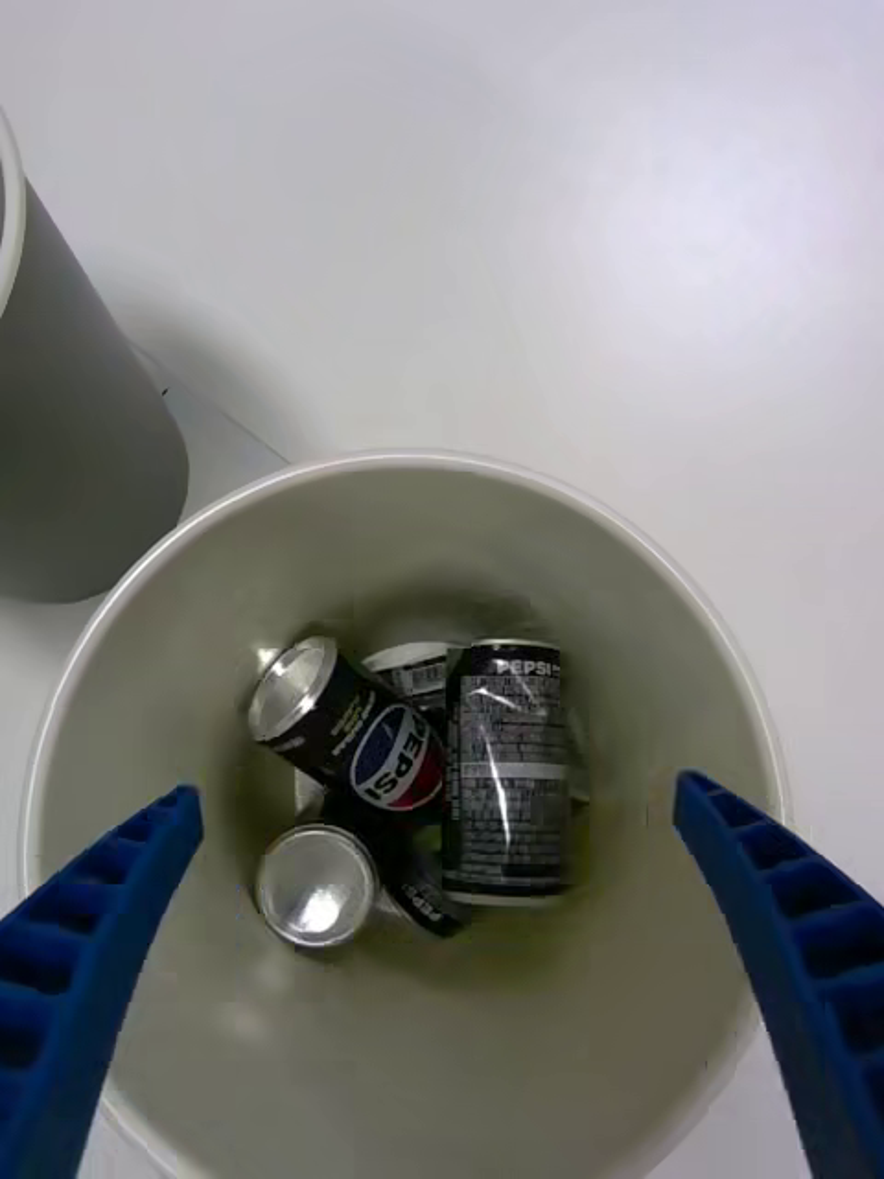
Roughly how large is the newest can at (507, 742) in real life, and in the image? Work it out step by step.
Actual span ≈ 10.3 cm
Endpoints: (507, 640), (507, 905)
Apparent span = 905 - 640 = 265 px
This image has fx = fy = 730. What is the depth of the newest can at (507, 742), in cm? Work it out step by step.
Distance = focal length * actual span / apparent span = 730 * 10.3 / 265 = 28.4 cm
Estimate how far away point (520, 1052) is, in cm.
23.7
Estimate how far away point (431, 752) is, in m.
0.327
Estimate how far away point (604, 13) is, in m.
0.529
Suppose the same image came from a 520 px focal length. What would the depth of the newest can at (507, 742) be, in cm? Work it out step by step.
Distance = focal length * actual span / apparent span = 520 * 10.3 / 265 = 20.2 cm
